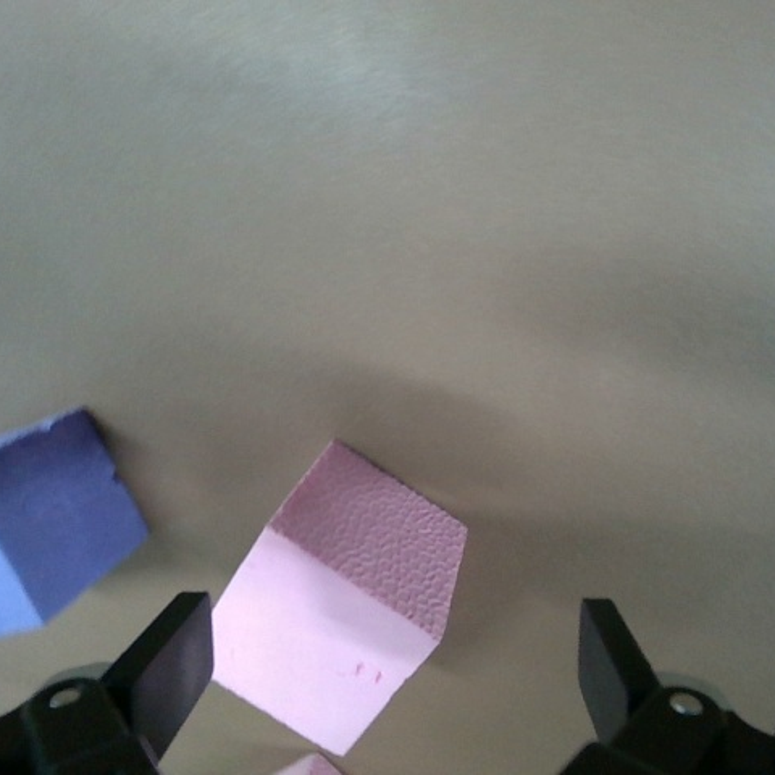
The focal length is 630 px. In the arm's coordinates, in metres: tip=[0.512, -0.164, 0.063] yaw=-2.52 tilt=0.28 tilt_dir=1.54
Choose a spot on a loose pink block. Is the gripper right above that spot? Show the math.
Loose pink block: at (343, 622)
Where the gripper would land: (418, 570)
Offset right in the picture: about -0.020 m
Offset up in the picture: about -0.009 m
Picture right, in the arm's axes = (cos(yaw), sin(yaw)) = (cos(-2.52), sin(-2.52)) = (-0.813, -0.582)
Picture up, in the arm's axes = (-sin(yaw), cos(yaw)) = (0.582, -0.813)
Move = offset right * picture right + offset up * picture up = -0.020 * (-0.813, -0.582) + (-0.009) * (0.582, -0.813) = (0.011, 0.019) m
Goal = tip + move = (0.512, -0.164) + (0.011, 0.019) = (0.523, -0.145) m
Length of the move = sqrt(0.011^2 + 0.019^2) = 0.022 m
Lined up (within 0.02 m)? 0.022 >= 0.02, so no
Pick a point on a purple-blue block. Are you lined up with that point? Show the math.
Purple-blue block: at (21, 523)
Where the gripper would land: (418, 570)
Offset right in the picture: about -0.137 m
Offset up in the picture: about 0.006 m
Picture right, in the arm's axes = (cos(yaw), sin(yaw)) = (cos(-2.52), sin(-2.52)) = (-0.813, -0.582)
Picture up, in the arm's axes = (-sin(yaw), cos(yaw)) = (0.582, -0.813)
Move = offset right * picture right + offset up * picture up = -0.137 * (-0.813, -0.582) + 0.006 * (0.582, -0.813) = (0.115, 0.075) m
Goal = tip + move = (0.512, -0.164) + (0.115, 0.075) = (0.627, -0.089) m
Length of the move = sqrt(0.115^2 + 0.075^2) = 0.137 m
Lined up (within 0.02 m)? 0.137 >= 0.02, so no
